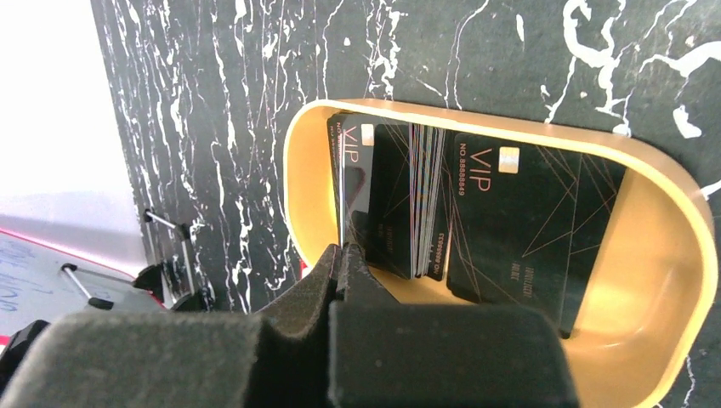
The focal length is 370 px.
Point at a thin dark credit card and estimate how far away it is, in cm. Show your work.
Position in the image: (529, 195)
Endpoints: (455, 203), (597, 250)
Size in the image = sqrt((597 - 455)**2 + (250 - 203)**2) = 150 px
True size ~ 6.2 cm
Distance from the camera = focal length * true size / size in the image = 370 * 6.2 / 150 = 15.3 cm
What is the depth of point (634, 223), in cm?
13.6
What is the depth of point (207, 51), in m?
0.34
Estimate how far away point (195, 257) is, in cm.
48.5
